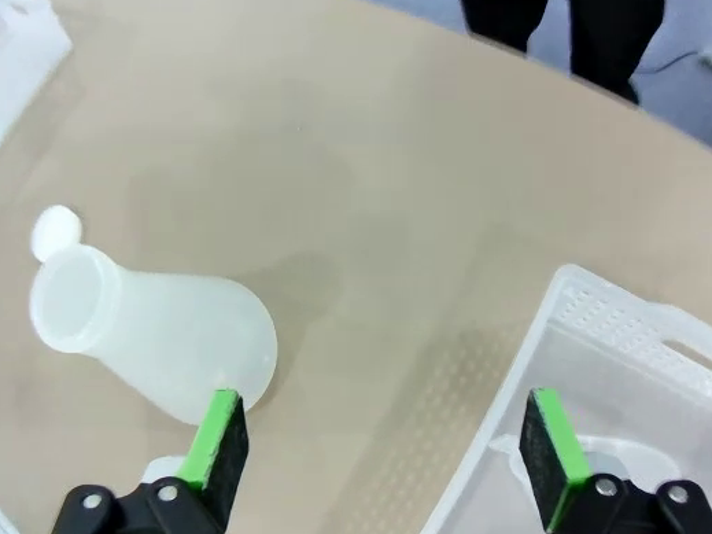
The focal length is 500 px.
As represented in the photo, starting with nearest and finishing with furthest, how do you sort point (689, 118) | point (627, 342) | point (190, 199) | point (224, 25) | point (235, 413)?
point (235, 413), point (627, 342), point (190, 199), point (224, 25), point (689, 118)

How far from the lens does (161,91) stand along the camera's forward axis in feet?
1.42

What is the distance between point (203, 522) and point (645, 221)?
14.20 inches

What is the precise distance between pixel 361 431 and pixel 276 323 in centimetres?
9.7

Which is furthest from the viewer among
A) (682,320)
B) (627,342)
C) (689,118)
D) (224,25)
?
(689,118)

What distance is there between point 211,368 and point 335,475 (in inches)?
4.46

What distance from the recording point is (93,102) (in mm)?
447

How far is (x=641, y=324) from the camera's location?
0.836 feet

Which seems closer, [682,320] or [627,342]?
[682,320]

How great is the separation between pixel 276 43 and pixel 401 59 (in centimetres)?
12.1

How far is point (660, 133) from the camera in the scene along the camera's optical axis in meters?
0.35

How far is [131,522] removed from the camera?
9.5 cm

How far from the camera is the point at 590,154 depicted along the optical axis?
356 mm

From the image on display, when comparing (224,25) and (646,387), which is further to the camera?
(224,25)

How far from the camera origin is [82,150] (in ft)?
1.41

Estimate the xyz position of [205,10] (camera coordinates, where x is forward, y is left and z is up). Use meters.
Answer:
(0.462, 0.162, 0.272)

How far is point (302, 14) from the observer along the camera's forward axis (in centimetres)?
43.9

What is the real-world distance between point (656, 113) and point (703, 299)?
4.394ft

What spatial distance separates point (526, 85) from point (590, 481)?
1.189 ft

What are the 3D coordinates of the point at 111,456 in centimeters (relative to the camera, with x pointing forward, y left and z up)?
(33.6, 19.2, -14.8)

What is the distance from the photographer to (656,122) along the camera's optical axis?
358mm

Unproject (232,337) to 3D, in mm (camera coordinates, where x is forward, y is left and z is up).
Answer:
(284, 73, -41)

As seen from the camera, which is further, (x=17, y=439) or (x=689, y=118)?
(x=689, y=118)
